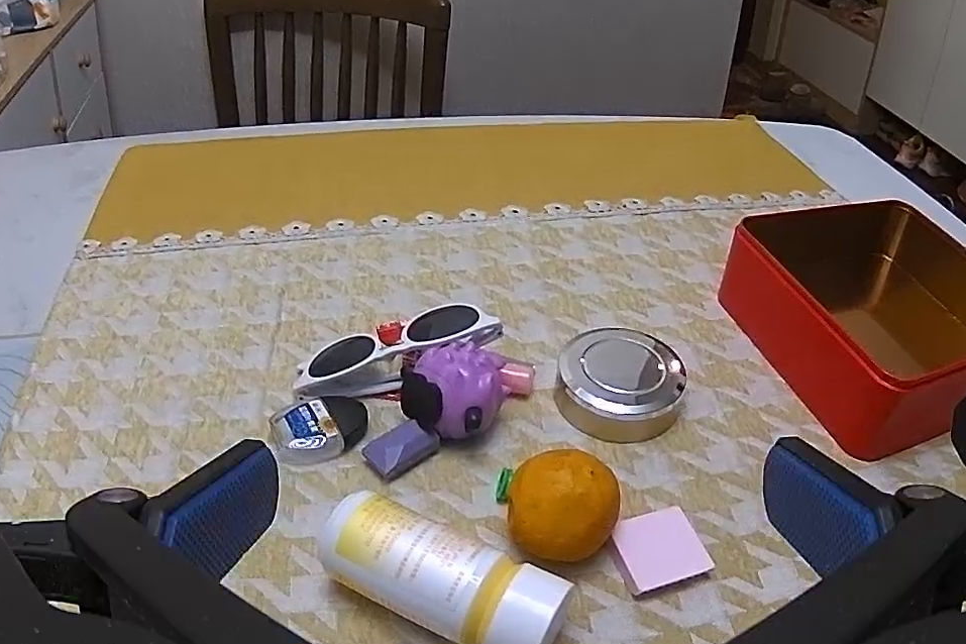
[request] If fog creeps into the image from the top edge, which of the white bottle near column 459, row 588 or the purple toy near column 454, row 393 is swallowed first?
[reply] The purple toy
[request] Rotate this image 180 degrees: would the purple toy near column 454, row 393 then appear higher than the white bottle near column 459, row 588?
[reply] No
